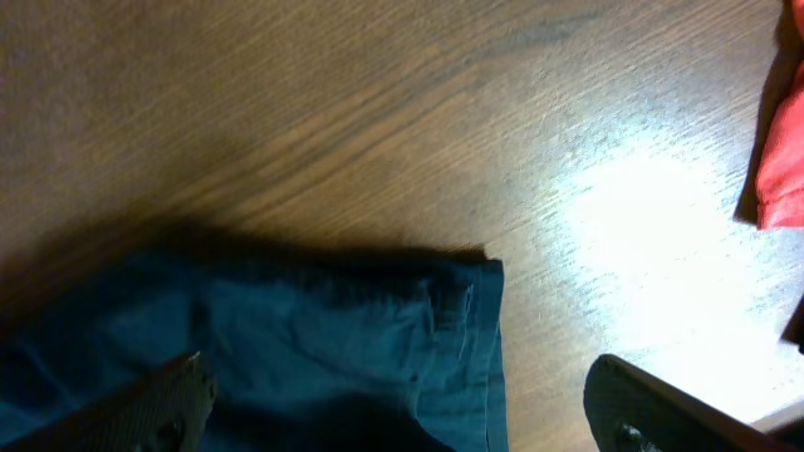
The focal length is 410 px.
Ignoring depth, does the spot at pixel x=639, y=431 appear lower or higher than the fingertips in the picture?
lower
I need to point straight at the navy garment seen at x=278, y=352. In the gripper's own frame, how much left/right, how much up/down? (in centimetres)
5.6cm to the left, 6.0cm down
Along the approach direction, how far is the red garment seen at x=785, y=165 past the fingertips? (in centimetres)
around 13.1cm
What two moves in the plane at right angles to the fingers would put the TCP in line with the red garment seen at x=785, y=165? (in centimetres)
19.8cm to the right, 1.3cm up
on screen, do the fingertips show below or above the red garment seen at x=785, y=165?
below
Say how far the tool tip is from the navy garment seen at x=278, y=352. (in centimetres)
around 11.1cm
